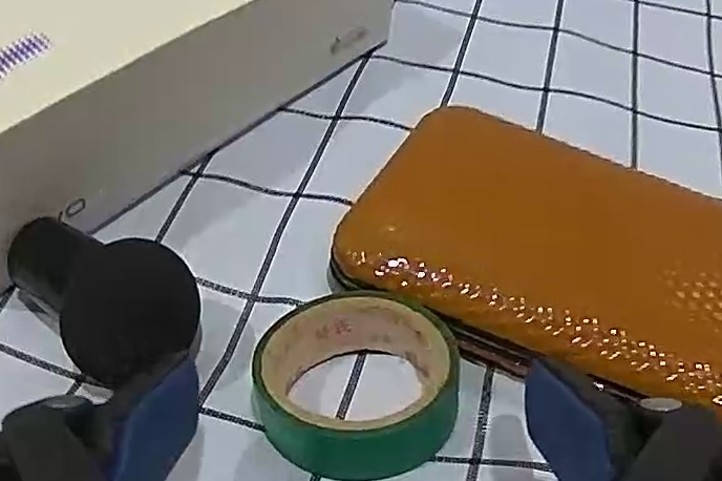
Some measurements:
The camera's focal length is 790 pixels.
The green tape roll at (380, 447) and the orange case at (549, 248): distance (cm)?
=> Around 7.5 cm, point to point.
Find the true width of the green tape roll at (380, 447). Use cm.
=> Something like 4.7 cm.
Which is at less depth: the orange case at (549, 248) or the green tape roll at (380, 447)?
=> the green tape roll
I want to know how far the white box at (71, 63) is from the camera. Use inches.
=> 8.0 in, roughly.
